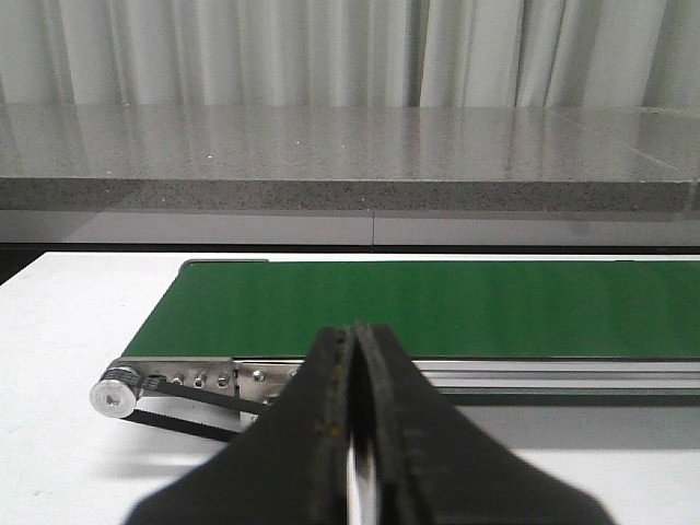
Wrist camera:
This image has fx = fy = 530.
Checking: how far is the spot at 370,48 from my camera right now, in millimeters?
roughly 1210 mm
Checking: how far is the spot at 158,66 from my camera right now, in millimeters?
roughly 1191 mm
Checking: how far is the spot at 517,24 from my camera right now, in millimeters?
roughly 1155 mm
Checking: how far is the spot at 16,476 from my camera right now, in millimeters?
roughly 347 mm
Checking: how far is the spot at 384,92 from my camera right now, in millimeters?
roughly 1233 mm
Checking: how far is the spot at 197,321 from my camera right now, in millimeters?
roughly 392 mm
